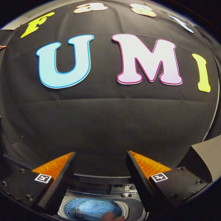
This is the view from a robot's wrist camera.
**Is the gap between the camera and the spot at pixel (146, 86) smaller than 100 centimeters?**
yes

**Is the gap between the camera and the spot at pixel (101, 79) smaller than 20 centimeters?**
no

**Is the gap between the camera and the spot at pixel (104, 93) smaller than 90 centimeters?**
yes

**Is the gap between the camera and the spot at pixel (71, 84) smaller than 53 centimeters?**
yes

